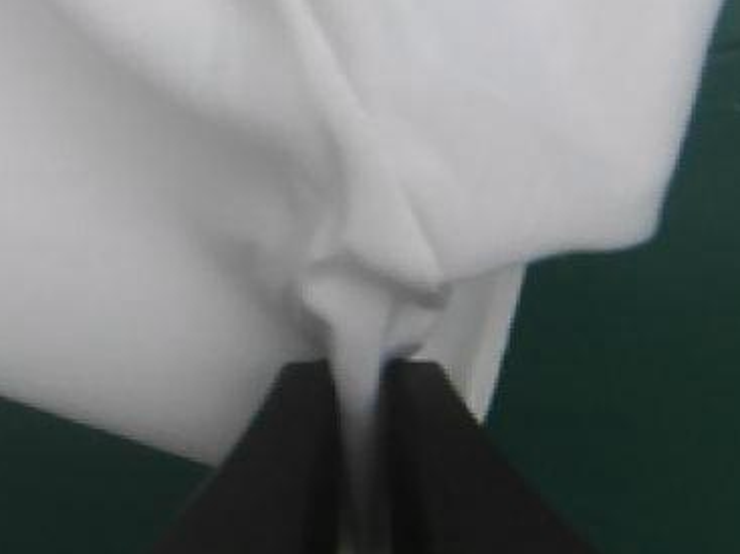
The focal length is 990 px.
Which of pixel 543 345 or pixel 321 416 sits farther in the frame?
pixel 543 345

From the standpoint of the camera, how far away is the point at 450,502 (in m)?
0.09

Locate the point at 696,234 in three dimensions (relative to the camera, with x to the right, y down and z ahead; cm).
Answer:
(5.4, -0.7, 16.7)

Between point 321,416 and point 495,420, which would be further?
point 495,420

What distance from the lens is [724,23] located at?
0.499 feet

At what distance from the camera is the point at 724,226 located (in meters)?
0.17

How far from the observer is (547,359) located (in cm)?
18.1

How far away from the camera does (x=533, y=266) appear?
0.571 feet

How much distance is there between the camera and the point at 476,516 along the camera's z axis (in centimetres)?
8.6

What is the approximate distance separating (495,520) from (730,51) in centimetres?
9.9

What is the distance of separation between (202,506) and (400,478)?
25mm

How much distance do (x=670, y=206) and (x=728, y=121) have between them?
1.7 cm

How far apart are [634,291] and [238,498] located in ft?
0.34

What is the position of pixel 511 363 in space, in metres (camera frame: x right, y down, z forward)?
(0.025, 0.015, 0.182)

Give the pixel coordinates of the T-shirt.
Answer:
[208,19]

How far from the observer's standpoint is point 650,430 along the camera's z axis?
18.4cm

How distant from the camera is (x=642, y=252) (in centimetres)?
17.0

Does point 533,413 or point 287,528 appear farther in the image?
point 533,413
